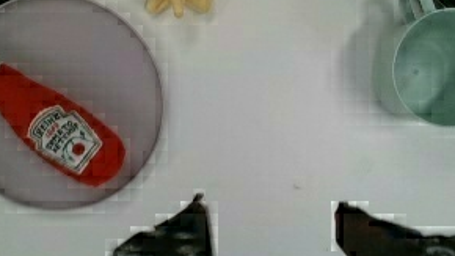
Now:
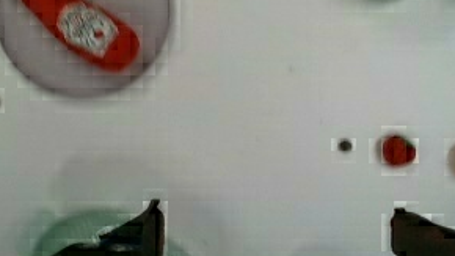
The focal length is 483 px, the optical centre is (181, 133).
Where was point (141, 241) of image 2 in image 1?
on the gripper
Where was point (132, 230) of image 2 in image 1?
on the gripper
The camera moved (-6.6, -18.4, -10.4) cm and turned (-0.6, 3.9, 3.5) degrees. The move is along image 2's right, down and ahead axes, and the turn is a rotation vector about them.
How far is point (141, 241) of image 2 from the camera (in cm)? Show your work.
Match in image 1: it moves with the camera, so can't triangulate
Depth by eye ≈ 12.5 cm
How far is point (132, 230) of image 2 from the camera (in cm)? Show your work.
Match in image 1: it moves with the camera, so can't triangulate
Depth by eye ≈ 13.3 cm
